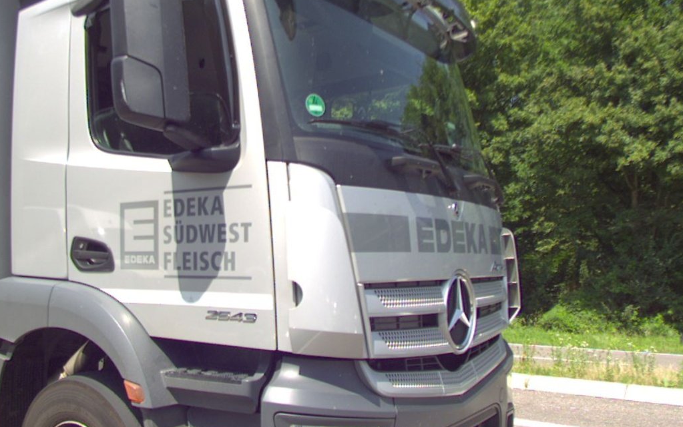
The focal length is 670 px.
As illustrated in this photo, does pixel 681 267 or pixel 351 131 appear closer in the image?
pixel 351 131

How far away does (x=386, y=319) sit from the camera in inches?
98.9

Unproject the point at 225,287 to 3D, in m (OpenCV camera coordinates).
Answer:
(-0.42, 0.26, 2.36)

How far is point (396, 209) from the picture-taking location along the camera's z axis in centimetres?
263

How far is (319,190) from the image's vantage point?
8.00 feet

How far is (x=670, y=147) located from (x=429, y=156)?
62.8 ft

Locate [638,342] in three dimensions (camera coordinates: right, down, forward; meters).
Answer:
(3.35, 1.46, 8.25)

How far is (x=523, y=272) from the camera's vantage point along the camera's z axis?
157 inches

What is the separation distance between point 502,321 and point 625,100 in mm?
19566

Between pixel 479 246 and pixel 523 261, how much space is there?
29.1 inches

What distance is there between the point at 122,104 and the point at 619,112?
19.3 metres

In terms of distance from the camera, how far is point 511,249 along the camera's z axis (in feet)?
12.6

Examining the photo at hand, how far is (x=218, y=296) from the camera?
2401 mm

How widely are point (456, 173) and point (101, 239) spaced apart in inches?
64.0

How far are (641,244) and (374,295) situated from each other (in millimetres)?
22302

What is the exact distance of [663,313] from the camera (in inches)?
868

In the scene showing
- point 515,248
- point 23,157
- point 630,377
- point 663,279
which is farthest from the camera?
point 663,279

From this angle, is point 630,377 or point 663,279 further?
point 663,279

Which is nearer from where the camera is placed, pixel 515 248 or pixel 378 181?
pixel 378 181

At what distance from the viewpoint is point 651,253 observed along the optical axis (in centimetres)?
2170

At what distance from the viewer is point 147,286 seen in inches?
106

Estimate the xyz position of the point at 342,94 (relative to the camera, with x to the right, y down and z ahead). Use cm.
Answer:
(-1, -41, 243)

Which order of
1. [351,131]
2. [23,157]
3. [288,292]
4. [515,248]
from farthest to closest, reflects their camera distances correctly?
1. [515,248]
2. [23,157]
3. [351,131]
4. [288,292]
